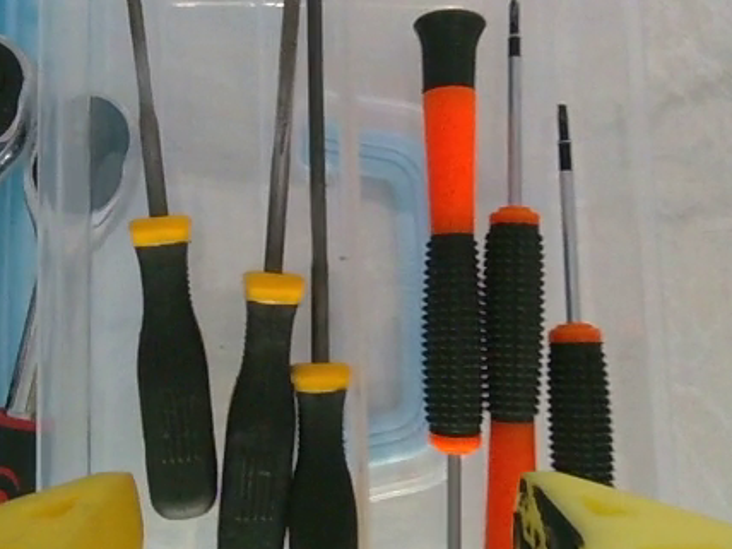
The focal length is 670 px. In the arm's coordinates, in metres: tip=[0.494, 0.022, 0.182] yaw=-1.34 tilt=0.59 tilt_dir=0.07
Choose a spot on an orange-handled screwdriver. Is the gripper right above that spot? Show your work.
Orange-handled screwdriver: pixel (448, 31)
Where the gripper would land: (304, 456)
Gap right in the image ~ 0.033 m
Gap up in the image ~ 0.092 m
Image right, in the arm's axes = (cos(yaw), sin(yaw)) = (cos(-1.34), sin(-1.34)) = (0.229, -0.973)
Image up, in the arm's axes = (-sin(yaw), cos(yaw)) = (0.973, 0.229)
Move = gap right * image right + gap up * image up = 0.033 * (0.229, -0.973) + 0.092 * (0.973, 0.229) = (0.097, -0.011) m
Goal = tip + move = (0.494, 0.022) + (0.097, -0.011) = (0.591, 0.011) m
Distance to move = sqrt(0.097**2 + (-0.011)**2) = 0.098 m
Lined up (within 0.02 m)? 0.098 >= 0.02, so no
